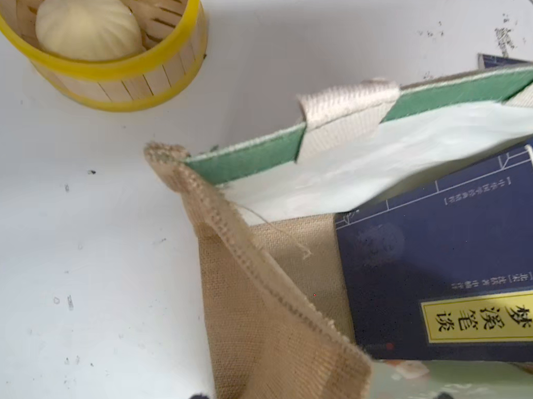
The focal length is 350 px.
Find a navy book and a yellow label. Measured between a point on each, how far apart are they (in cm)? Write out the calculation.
Navy book: pixel (463, 281), depth: about 23.4 cm
Yellow label: pixel (512, 316), depth: about 21.7 cm
Difference across the image: about 2.9 cm
Depth difference = 23.4 - 21.7 = 1.7 cm
Distance = sqrt(difference across the image^2 + depth difference^2) = sqrt(2.9^2 + 1.7^2) = 3.4 cm
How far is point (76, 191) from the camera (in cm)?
31.7
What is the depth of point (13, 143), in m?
0.31
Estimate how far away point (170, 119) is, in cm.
34.6
